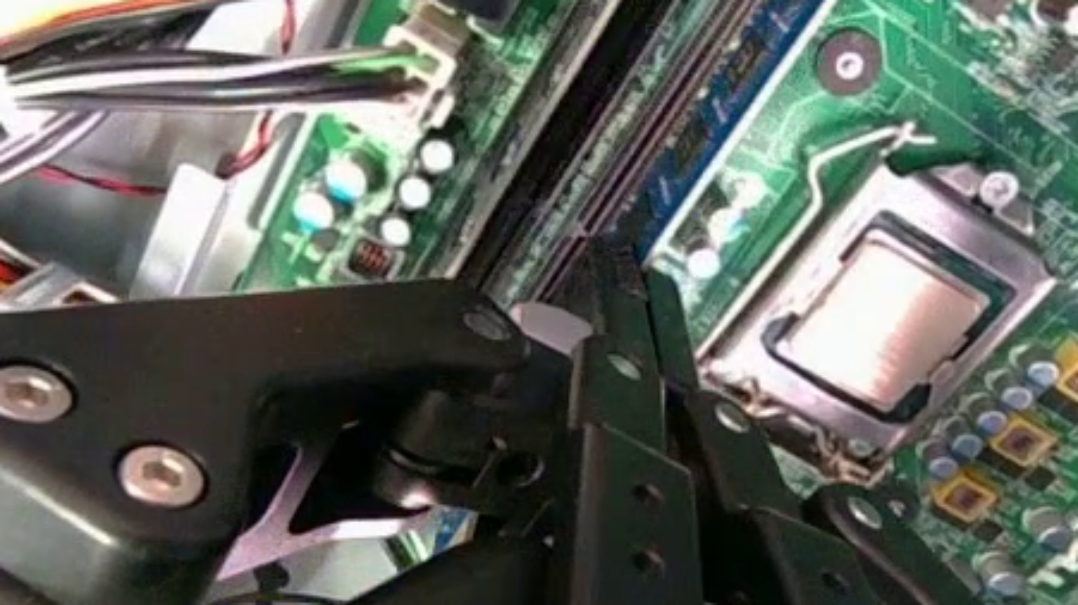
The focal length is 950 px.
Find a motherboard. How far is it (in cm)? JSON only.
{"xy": [1076, 39], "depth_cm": 16.7}
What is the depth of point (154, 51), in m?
0.13
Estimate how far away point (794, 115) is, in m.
0.18
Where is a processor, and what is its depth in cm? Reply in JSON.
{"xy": [897, 312], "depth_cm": 19.1}
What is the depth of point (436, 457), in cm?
11.2
